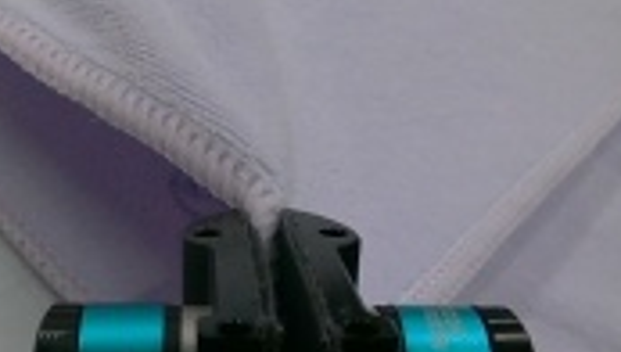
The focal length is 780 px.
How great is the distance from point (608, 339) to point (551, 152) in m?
0.058

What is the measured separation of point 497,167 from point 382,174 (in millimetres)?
37

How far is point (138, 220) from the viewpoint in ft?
0.466

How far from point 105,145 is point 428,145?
0.086 m

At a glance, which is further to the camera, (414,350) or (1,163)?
(1,163)

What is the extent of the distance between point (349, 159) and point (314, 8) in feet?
0.201

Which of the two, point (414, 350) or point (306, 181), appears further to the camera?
point (306, 181)

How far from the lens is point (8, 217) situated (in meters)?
0.126

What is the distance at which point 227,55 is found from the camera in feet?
0.620

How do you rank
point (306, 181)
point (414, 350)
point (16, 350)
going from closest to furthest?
point (414, 350) < point (16, 350) < point (306, 181)

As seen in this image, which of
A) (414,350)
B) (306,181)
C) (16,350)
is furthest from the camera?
(306,181)

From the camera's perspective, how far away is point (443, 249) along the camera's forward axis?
0.586ft

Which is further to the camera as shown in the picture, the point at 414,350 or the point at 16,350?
the point at 16,350

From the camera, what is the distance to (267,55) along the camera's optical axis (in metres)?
0.199

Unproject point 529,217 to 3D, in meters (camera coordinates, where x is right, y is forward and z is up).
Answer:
(0.053, 0.203, -0.011)

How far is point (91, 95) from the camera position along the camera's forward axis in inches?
4.95

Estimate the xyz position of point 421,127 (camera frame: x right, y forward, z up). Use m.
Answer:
(0.028, 0.211, 0.012)

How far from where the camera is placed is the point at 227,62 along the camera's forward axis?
18.7cm

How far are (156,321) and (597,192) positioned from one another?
0.170 metres

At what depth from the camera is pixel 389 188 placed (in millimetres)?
187

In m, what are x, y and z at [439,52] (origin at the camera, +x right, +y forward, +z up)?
(0.037, 0.243, 0.036)

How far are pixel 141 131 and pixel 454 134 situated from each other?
0.363ft

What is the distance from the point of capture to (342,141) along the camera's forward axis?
7.59 inches
